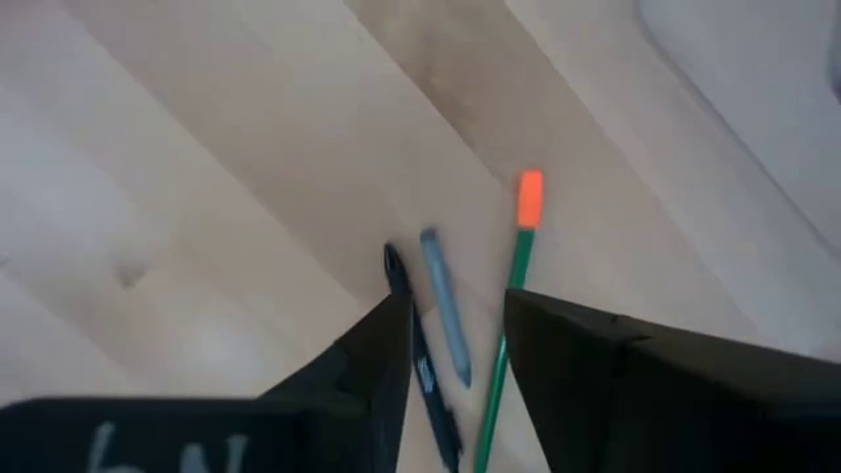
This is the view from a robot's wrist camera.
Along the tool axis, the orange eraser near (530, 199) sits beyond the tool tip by 0.091 metres.
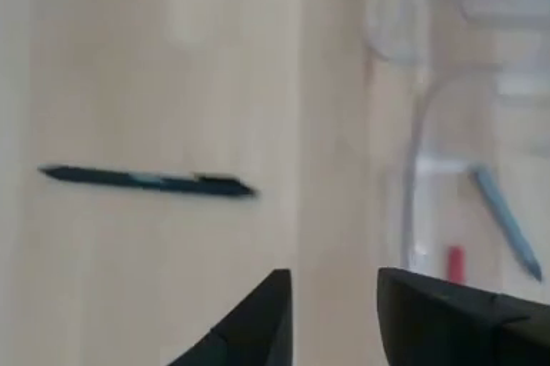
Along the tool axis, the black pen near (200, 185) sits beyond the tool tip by 0.208 metres.
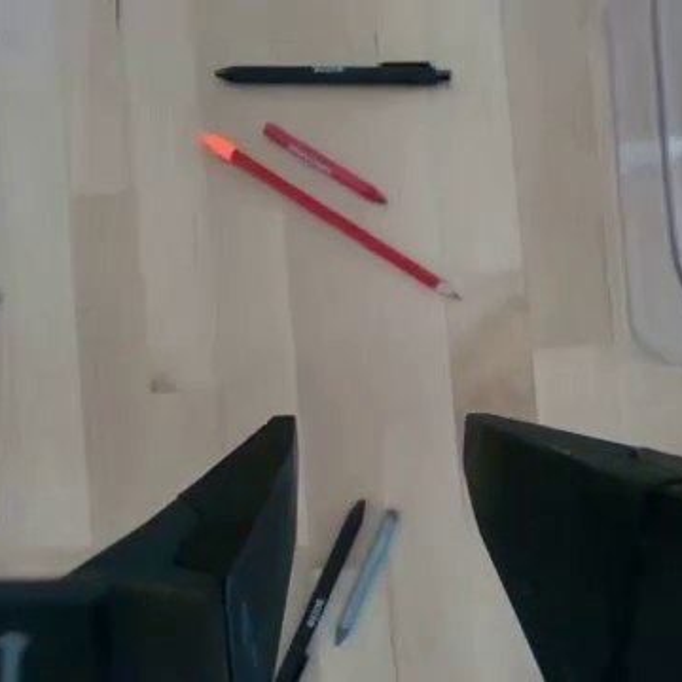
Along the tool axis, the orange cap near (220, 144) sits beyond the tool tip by 0.305 metres.
